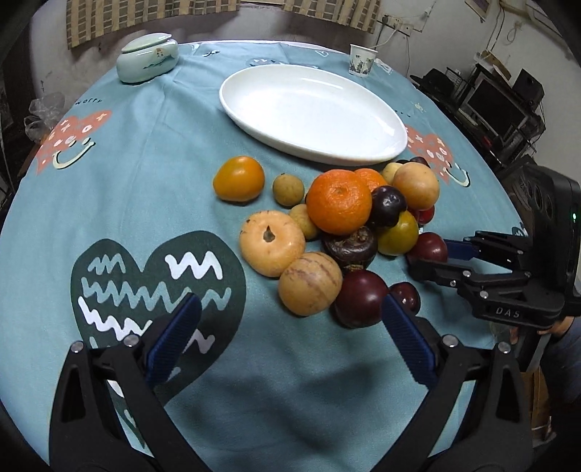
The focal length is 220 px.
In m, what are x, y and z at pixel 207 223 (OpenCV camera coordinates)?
(-0.065, -0.005, 0.166)

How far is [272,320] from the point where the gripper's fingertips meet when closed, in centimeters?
2.8

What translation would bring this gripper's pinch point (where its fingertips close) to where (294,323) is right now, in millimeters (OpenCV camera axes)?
(3, 28, 10)

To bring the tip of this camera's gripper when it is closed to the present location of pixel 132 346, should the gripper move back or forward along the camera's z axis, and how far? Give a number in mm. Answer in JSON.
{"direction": "back", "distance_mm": 73}

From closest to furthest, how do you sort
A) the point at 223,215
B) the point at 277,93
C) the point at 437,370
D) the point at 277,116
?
the point at 437,370 → the point at 223,215 → the point at 277,116 → the point at 277,93

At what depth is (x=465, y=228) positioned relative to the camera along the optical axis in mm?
234

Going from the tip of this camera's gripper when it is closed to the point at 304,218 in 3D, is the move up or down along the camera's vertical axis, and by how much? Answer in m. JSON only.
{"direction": "up", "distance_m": 0.044}

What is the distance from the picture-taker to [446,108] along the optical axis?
2.872ft

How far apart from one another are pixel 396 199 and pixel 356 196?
0.121ft

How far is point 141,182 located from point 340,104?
30.8 cm

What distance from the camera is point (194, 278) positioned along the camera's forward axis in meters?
0.141

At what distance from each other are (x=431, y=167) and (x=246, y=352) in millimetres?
341

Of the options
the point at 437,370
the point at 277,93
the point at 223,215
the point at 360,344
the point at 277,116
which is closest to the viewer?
the point at 437,370

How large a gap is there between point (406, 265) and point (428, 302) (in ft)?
0.137

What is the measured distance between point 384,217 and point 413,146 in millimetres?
234

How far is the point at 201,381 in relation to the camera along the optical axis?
10.6 cm

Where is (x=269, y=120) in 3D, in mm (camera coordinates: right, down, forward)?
(-25, -135, 250)

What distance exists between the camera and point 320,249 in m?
0.175

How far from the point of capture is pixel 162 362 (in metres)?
0.063

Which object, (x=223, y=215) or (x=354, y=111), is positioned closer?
(x=223, y=215)

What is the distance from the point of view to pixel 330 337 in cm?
13.9

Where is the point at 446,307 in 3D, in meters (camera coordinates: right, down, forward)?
(0.150, 0.074, 0.166)

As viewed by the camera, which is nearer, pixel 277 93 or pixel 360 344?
pixel 360 344

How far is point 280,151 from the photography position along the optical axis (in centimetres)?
21.6

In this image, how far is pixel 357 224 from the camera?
5.62 inches

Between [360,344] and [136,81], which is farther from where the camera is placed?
[136,81]
